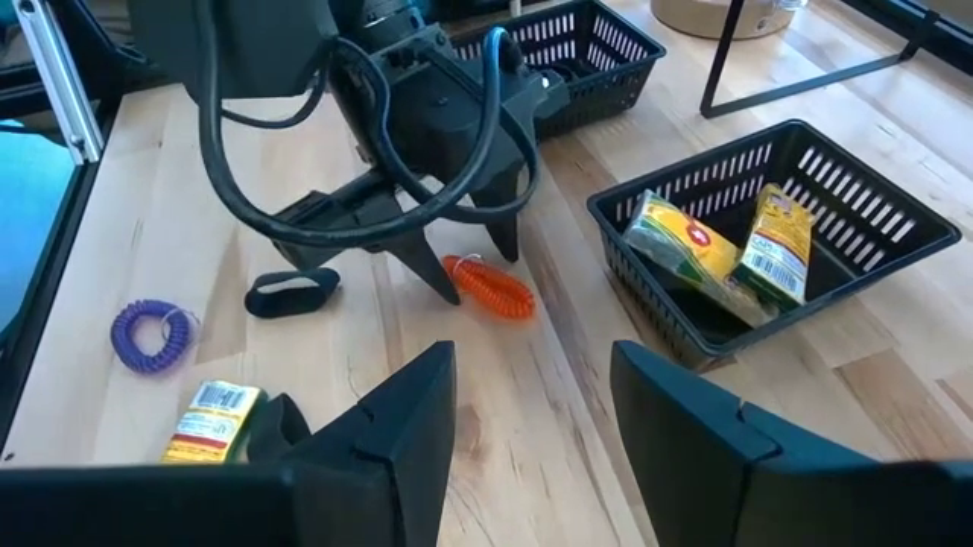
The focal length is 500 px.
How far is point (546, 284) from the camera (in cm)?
31.3
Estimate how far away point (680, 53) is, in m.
0.462
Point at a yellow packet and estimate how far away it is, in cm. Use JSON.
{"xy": [207, 438], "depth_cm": 25.0}
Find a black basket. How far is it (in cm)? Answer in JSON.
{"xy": [879, 230], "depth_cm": 27.8}
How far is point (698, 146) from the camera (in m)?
0.381
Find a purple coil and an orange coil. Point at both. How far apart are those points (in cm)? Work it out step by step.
Purple coil: at (143, 363), depth ≈ 28.8 cm
Orange coil: at (497, 290), depth ≈ 30.1 cm
Gap across the image ≈ 21.3 cm
Depth gap = 30.1 - 28.8 = 1.3 cm
Straight-line distance = √(gap across the image² + depth gap²) = √(21.3² + 1.3²) = 21.3 cm
